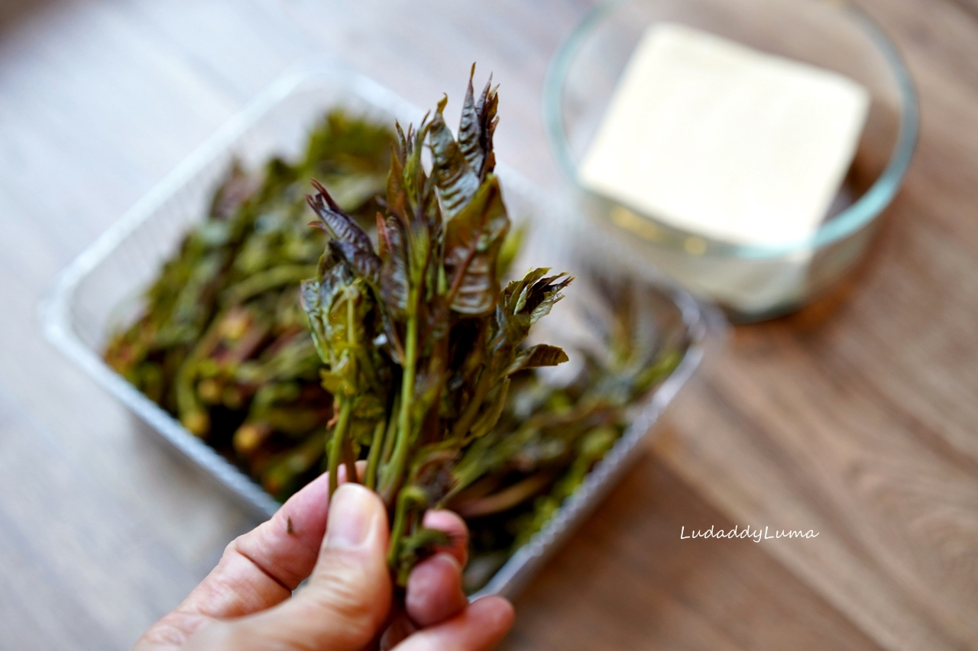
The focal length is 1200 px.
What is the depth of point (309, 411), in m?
0.388
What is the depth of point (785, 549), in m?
0.410
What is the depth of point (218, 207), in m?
0.425
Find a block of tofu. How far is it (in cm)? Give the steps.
Pixel: (726, 139)
Opposite edges: (600, 125), (855, 150)
Apparent span = √((855 - 600)² + (150 - 125)²) = 256 px
True span ≈ 9.9 cm
Distance = focal length × true span / apparent span = 1200 × 9.9 / 256 = 46.4 cm
